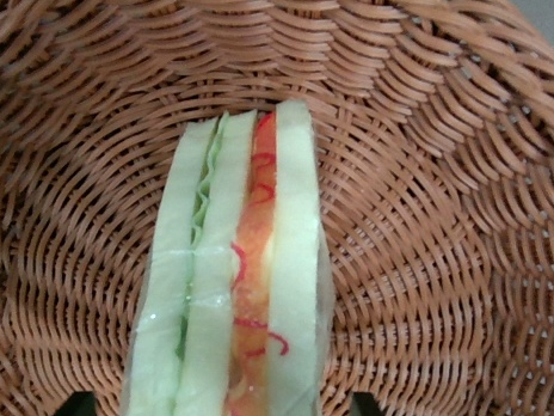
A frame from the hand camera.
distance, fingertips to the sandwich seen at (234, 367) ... 54 mm
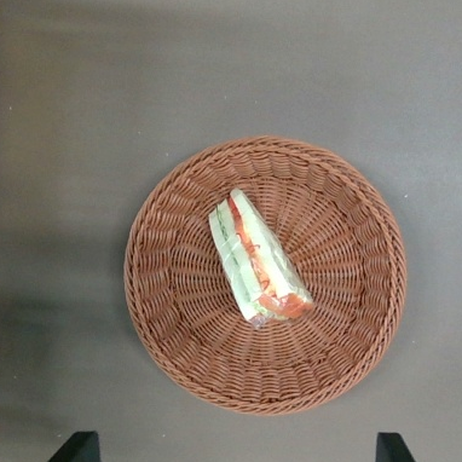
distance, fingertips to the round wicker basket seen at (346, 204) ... 371 mm
